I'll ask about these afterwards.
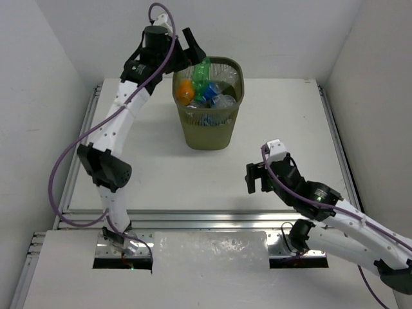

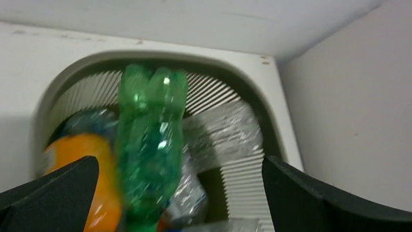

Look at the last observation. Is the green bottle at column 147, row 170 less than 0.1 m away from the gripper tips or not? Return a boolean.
true
